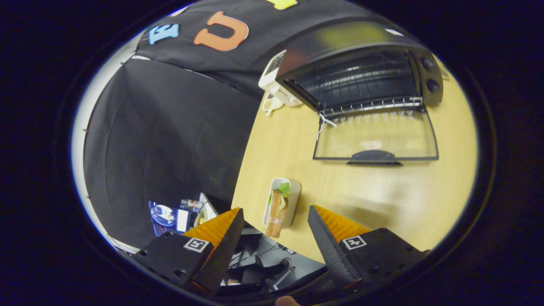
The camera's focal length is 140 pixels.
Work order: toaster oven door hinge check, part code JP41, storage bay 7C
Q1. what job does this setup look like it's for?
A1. It looks like putting the small dish of food into the open toaster oven.

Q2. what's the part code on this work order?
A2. The part code is JP41.

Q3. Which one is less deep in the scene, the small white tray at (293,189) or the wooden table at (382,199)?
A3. wooden table

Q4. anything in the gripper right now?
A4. No, the jaws look empty

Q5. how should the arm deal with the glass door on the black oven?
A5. Move it gently by its handle and don't press down on the glass.

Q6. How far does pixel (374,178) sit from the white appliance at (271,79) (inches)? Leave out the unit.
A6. 14.7

